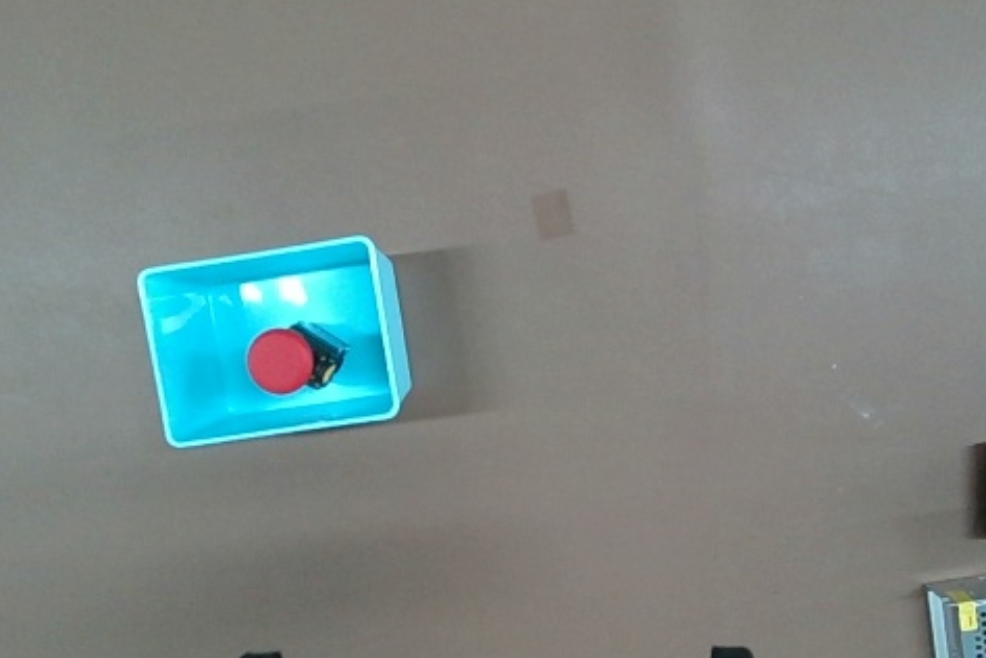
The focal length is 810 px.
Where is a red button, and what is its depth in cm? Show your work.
Location: (279, 352)
Endpoints: (248, 361), (313, 361)
Apparent size = 313 − 248 = 65 px
Physical size ≈ 3.7 cm
Distance = focal length × physical size / apparent size = 810 × 3.7 / 65 = 46.1 cm
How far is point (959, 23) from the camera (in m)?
0.509
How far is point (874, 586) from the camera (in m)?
0.544
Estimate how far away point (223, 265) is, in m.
0.483
